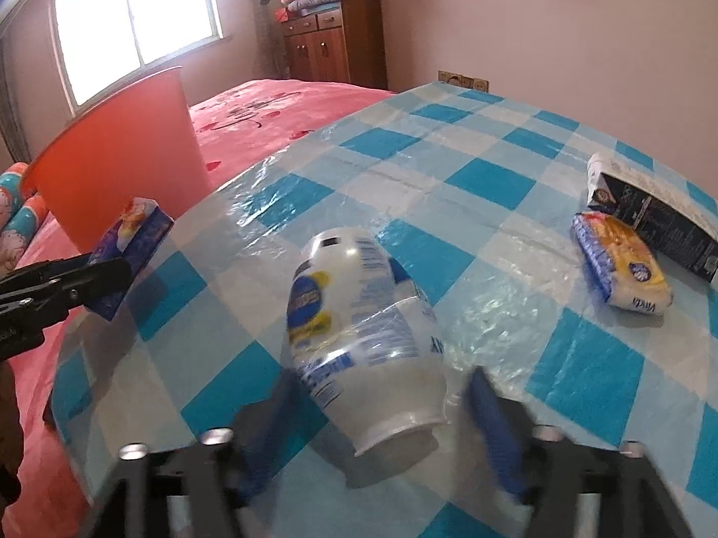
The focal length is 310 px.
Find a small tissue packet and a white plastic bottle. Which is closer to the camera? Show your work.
Small tissue packet: at (622, 264), depth ≈ 14.0 cm
White plastic bottle: at (365, 334), depth ≈ 10.2 cm
Compare the depths: 10.2 < 14.0
Closer: white plastic bottle
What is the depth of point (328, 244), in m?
0.121
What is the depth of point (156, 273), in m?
0.176
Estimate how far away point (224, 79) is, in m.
1.883
